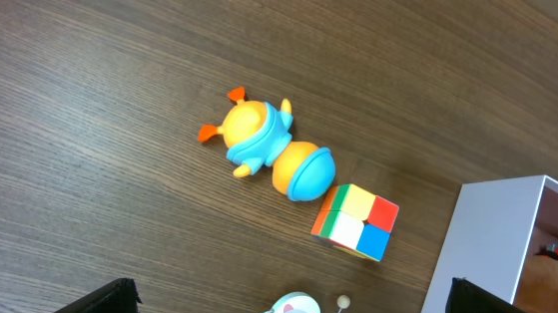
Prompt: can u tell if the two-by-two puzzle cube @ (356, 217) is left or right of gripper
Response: right

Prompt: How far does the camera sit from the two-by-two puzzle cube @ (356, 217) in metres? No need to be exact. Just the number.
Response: 0.26

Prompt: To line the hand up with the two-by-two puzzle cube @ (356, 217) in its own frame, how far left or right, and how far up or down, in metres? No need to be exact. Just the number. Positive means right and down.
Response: [0.05, 0.07]

